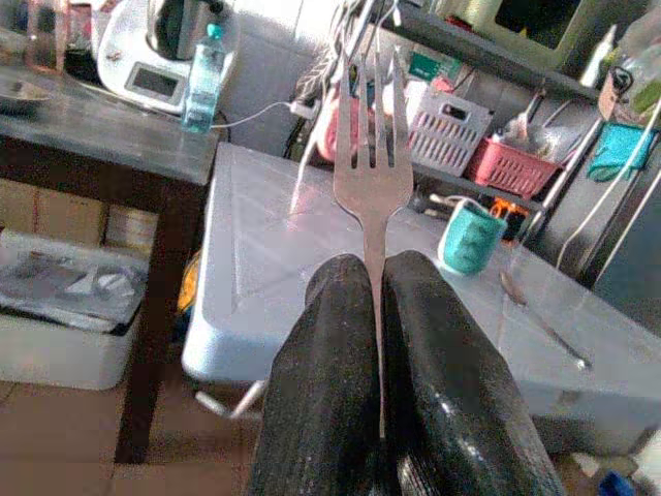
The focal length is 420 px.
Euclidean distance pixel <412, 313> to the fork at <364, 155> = 2.7 in
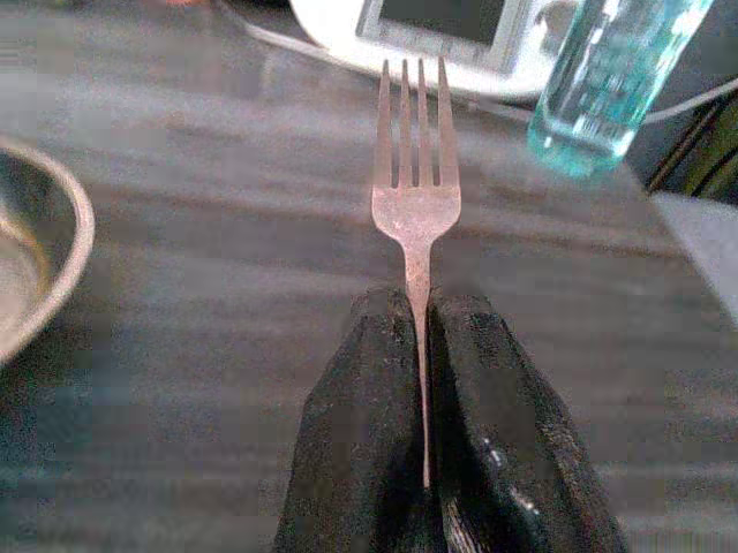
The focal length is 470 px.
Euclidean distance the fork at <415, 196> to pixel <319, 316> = 2.9 in
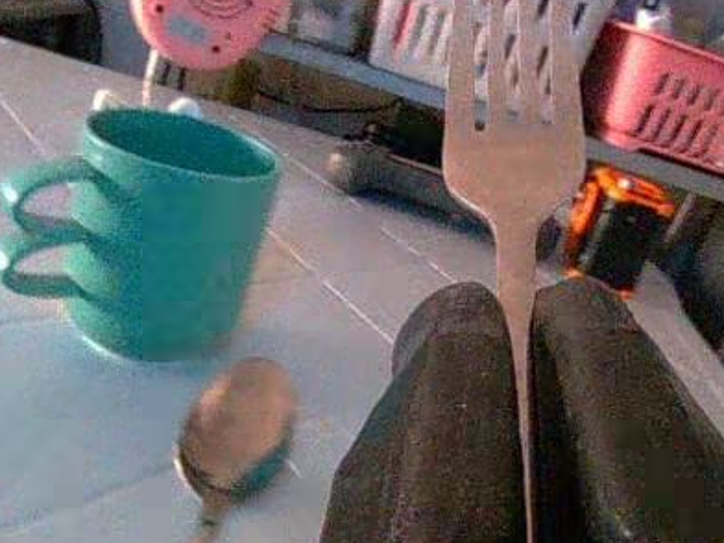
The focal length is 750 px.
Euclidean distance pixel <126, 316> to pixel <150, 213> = 1.8 in
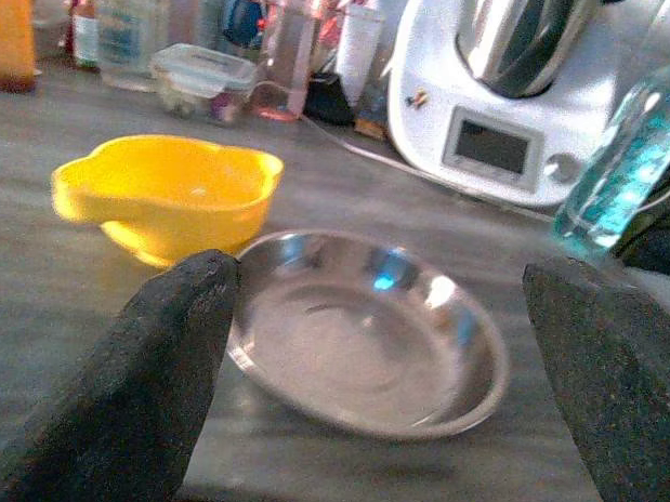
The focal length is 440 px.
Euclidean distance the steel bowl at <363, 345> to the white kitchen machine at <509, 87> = 18.3 in
